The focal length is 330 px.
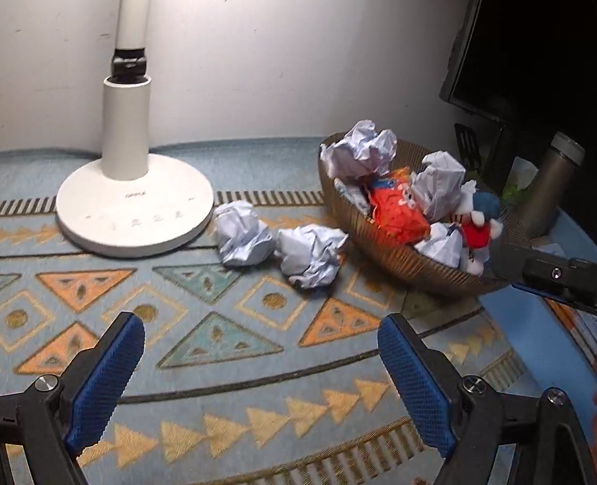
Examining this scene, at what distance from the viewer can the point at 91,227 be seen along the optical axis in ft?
0.765

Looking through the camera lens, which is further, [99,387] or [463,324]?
[463,324]

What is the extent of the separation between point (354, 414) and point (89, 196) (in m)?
0.290

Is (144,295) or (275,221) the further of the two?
(275,221)

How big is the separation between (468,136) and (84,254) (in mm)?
601

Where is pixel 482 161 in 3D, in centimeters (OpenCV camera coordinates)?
(34.5, -14.4, 52.6)

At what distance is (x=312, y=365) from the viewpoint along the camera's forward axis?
0.222m

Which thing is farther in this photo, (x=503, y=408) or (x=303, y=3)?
(x=303, y=3)

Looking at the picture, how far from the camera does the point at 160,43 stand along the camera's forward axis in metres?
0.283

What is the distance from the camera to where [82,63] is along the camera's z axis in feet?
0.844

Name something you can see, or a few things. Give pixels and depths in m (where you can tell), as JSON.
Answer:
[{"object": "metal flask", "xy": [549, 186]}, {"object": "white desk lamp", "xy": [134, 207], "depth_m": 0.267}, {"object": "red snack packet", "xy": [398, 212], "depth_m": 0.284}, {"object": "small plush duck", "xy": [477, 223], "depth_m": 0.302}, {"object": "brown ribbed bowl", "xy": [424, 273], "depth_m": 0.247}, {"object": "monitor", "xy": [528, 47]}]

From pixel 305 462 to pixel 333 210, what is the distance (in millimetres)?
212

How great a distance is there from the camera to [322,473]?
162 mm

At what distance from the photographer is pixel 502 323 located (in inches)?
12.24

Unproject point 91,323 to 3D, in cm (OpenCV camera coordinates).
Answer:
(-14.1, 5.9, 18.9)

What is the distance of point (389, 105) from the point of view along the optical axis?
45.5cm

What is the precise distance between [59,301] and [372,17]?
18.38 inches

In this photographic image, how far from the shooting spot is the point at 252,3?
0.292m
